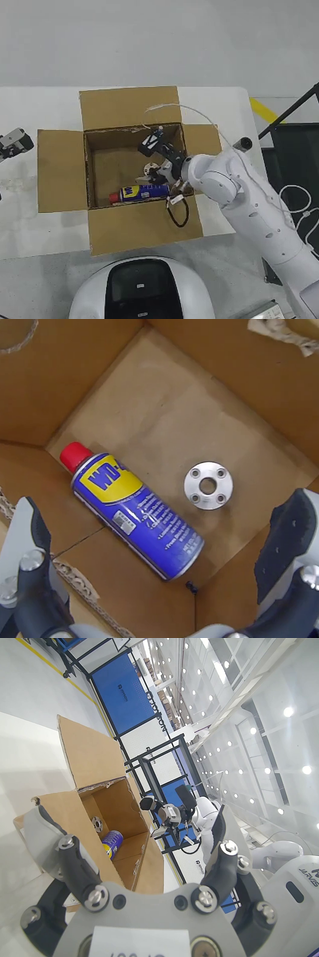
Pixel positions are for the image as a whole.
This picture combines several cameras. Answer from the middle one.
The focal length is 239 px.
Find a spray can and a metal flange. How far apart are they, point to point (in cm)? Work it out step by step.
Spray can: pixel (135, 511), depth ~ 25.6 cm
Metal flange: pixel (207, 485), depth ~ 29.2 cm
Gap in the image plane ~ 8.8 cm
Depth gap = 29.2 - 25.6 = 3.6 cm
Total distance = sqrt(gap in the image plane**2 + depth gap**2) = sqrt(8.8**2 + 3.6**2) = 9.5 cm
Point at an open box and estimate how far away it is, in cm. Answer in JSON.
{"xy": [14, 395], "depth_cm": 23.7}
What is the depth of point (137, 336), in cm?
30.9
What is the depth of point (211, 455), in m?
0.30
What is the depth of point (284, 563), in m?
0.08
